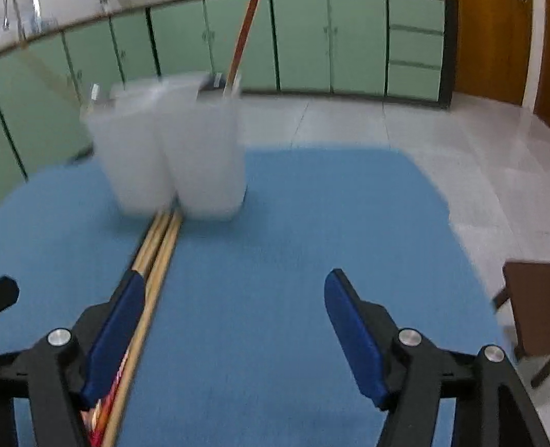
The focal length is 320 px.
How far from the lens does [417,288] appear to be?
0.230 m

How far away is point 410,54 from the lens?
1574 mm

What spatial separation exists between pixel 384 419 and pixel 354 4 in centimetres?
193.8

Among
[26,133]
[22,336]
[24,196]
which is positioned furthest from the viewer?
[26,133]

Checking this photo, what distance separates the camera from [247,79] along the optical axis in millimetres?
1958

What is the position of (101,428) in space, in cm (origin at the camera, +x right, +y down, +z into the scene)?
(-10.4, 13.6, 14.7)

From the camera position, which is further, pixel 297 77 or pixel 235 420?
pixel 297 77

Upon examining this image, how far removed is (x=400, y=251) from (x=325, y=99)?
184.7cm

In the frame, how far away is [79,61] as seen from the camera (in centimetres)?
126.2

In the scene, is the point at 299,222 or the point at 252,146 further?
the point at 252,146

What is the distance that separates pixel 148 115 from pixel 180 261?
126 millimetres

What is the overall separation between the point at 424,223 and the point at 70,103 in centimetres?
166.9

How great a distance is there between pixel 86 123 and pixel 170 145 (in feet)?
0.266

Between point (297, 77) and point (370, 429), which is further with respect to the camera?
point (297, 77)

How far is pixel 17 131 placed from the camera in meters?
1.022

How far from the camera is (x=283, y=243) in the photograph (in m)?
0.276

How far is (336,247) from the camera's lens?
26.9 cm

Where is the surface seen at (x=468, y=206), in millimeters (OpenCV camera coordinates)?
(747, -50, 1047)

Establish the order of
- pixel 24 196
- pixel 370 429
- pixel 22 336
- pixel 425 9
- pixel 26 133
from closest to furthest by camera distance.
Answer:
1. pixel 370 429
2. pixel 22 336
3. pixel 24 196
4. pixel 26 133
5. pixel 425 9

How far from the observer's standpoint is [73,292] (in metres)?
0.234

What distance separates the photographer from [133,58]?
1.712 metres

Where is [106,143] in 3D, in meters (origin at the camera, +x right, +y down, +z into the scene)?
(-0.147, -0.069, 0.241)

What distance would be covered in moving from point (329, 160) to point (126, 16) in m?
1.974
